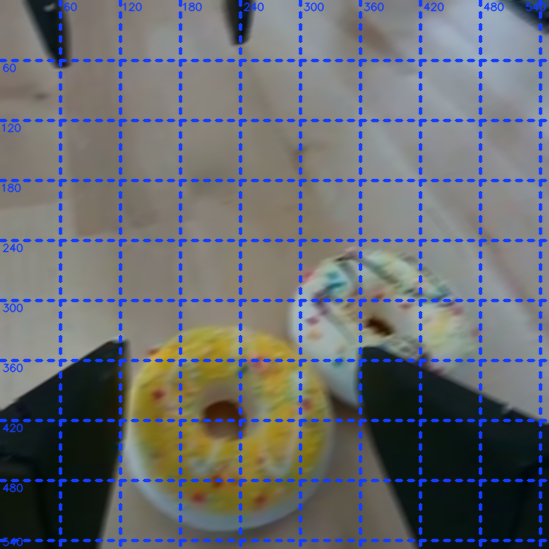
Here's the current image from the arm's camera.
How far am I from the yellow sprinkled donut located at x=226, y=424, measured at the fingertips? Distance from the claw tips to the yellow sprinkled donut located at x=226, y=424 is estimated at 1.8 centimeters.
